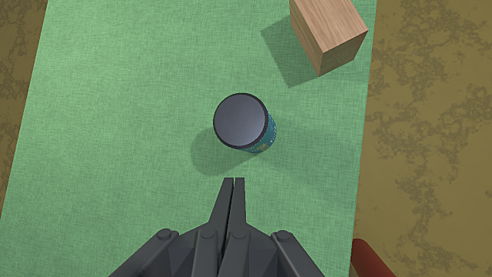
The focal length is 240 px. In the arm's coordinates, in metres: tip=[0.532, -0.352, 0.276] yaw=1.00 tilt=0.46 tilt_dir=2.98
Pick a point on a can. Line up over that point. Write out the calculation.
Can: at (244, 123)
Where the gripper would land: (278, 175)
Offset right in the image ≈ -0.033 m
Offset up in the image ≈ 0.069 m
Image right, in the arm's axes = (cos(yaw), sin(yaw)) = (cos(1.00), sin(1.00)) = (0.540, 0.841)
Image up, in the arm's axes = (-sin(yaw), cos(yaw)) = (-0.841, 0.540)
Move = offset right × image right + offset up × image up = -0.033 × (0.540, 0.841) + 0.069 × (-0.841, 0.540) = (-0.076, 0.010) m
Target = tip + move = (0.532, -0.352) + (-0.076, 0.010) = (0.456, -0.342) m
Length of the move = √((-0.076)² + 0.010²) = 0.077 m
Lined up before moving (within 0.02 m)? 0.077 ≥ 0.02, so no
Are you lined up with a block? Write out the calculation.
Block: at (327, 31)
Where the gripper would land: (278, 175)
Offset right in the image ≈ 0.074 m
Offset up in the image ≈ 0.190 m
Image right, in the arm's axes = (cos(yaw), sin(yaw)) = (cos(1.00), sin(1.00)) = (0.540, 0.841)
Image up, in the arm's axes = (-sin(yaw), cos(yaw)) = (-0.841, 0.540)
Move = offset right × image right + offset up × image up = 0.074 × (0.540, 0.841) + 0.190 × (-0.841, 0.540) = (-0.120, 0.165) m
Target = tip + move = (0.532, -0.352) + (-0.120, 0.165) = (0.412, -0.187) m
Length of the move = √((-0.120)² + 0.165²) = 0.204 m
Lined up (within 0.02 m)? 0.204 ≥ 0.02, so no
